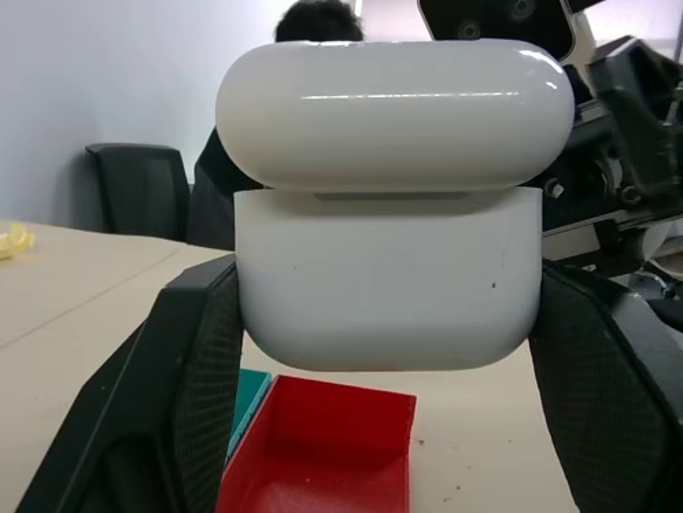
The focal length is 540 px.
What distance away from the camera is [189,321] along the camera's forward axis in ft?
0.242

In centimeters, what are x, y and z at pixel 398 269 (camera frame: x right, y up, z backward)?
(0.9, -0.2, -8.3)

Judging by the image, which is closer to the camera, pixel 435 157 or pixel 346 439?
pixel 435 157

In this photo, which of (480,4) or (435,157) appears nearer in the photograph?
(435,157)

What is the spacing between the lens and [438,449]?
0.305m

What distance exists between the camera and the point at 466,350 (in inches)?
3.30

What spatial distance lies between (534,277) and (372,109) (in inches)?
1.48

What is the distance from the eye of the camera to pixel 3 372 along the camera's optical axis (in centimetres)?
34.9

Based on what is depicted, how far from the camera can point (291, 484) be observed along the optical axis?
0.260m

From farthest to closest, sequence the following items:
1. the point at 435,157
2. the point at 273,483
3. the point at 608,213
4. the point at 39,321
the point at 39,321 > the point at 273,483 > the point at 608,213 > the point at 435,157

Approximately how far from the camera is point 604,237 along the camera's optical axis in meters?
0.160

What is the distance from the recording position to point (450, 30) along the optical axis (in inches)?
6.96

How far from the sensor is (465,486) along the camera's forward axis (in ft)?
0.904

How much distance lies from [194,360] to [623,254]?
0.146 m

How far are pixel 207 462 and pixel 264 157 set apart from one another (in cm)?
4.2

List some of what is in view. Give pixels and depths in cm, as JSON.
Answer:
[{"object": "white case", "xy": [390, 239], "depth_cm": 8.3}]

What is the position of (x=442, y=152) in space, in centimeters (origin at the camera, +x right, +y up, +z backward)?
(1.4, 1.4, -7.3)

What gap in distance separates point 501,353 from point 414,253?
21mm
